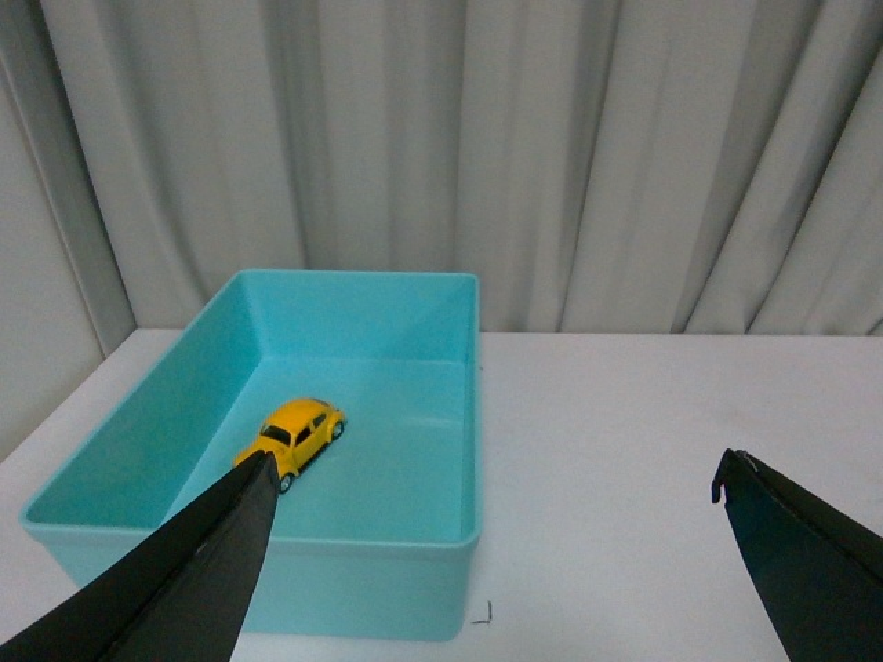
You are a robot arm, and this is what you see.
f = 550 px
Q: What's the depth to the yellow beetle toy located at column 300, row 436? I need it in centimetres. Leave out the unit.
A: 41.5
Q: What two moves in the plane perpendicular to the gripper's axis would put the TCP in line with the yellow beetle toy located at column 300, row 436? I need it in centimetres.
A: 11.5 to the left, 20.2 down
